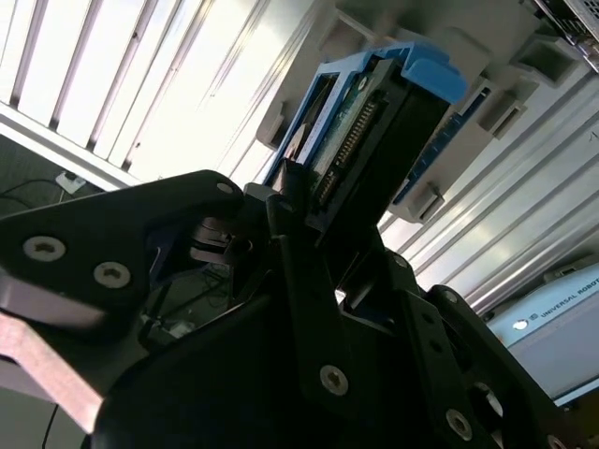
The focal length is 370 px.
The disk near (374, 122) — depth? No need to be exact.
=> Looks like 4 inches.
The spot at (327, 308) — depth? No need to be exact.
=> Looks like 3 inches.
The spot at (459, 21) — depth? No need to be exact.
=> Looks like 12 inches.
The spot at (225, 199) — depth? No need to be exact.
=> Looks like 4 inches.
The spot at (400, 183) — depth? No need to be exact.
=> Looks like 4 inches.
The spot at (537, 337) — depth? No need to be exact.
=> Looks like 19 inches.
